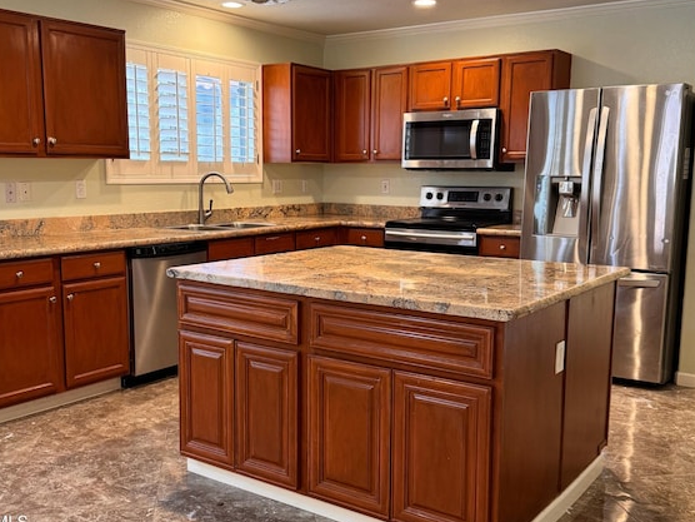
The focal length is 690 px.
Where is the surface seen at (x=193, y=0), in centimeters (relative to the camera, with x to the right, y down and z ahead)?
(-108, -181, 476)

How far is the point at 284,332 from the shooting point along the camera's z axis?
2.51 meters

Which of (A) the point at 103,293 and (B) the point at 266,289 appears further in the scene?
(A) the point at 103,293

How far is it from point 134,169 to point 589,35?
3357 mm

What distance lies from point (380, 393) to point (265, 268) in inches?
29.7

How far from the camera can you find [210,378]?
8.99ft

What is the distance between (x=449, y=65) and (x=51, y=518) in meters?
4.08

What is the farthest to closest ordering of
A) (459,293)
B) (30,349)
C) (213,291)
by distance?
1. (30,349)
2. (213,291)
3. (459,293)

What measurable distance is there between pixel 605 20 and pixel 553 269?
113 inches

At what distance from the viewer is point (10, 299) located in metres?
3.41

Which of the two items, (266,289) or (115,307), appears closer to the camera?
(266,289)

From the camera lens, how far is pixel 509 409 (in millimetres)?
2148

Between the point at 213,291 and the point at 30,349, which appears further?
the point at 30,349

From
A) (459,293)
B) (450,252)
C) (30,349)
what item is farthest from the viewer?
(450,252)

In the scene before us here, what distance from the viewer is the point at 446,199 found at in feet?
18.6

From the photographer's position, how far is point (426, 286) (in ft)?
7.87

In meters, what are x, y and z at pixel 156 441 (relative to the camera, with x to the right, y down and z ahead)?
(-0.92, 0.87, 3.31)

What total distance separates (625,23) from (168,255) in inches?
138

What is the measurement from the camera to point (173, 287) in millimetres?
4226

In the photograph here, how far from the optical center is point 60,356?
3671 mm

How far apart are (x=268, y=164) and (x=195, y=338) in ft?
10.7

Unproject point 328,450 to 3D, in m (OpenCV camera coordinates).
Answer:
(-0.07, 0.67, 2.47)

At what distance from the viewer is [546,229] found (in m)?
4.43
